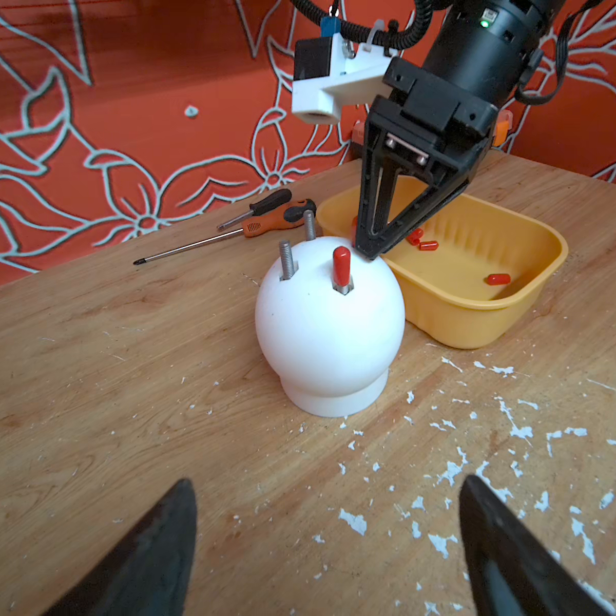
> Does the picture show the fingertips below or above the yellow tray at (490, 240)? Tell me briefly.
In the picture, the fingertips are below the yellow tray at (490, 240).
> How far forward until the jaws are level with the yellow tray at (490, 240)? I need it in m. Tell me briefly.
Around 0.331 m forward.
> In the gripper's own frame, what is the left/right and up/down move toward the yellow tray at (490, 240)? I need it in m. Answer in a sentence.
You'd move 0.197 m to the right and 0.039 m down.
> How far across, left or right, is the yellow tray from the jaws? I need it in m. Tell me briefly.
Approximately 0.197 m to the right.
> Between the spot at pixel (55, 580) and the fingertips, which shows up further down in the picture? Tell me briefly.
The spot at pixel (55, 580) is further down in the picture.
